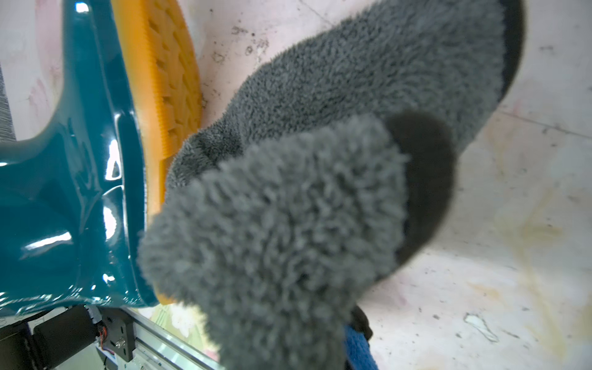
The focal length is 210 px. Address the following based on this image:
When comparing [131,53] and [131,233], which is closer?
[131,53]

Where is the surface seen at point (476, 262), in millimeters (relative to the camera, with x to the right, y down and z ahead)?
(110, 44, 124)

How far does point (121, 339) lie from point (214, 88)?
37.0cm

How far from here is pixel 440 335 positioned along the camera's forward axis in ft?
0.453

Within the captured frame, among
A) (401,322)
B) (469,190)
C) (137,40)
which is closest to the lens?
(137,40)

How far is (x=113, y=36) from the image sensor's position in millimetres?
101

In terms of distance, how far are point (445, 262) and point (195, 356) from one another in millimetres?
291

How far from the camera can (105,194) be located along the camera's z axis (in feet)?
0.414

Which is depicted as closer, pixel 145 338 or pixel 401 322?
pixel 401 322

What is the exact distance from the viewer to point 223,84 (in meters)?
0.180

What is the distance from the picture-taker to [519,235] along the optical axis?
11.4 cm

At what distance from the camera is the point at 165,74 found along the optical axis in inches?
4.27

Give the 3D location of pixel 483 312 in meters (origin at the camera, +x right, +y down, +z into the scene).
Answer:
(0.116, 0.074, 0.126)

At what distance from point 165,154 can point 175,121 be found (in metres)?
0.019

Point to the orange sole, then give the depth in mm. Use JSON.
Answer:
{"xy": [169, 79], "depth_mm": 112}

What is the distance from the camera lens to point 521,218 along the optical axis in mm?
113

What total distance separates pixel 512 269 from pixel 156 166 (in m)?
0.205

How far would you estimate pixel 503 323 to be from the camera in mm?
123
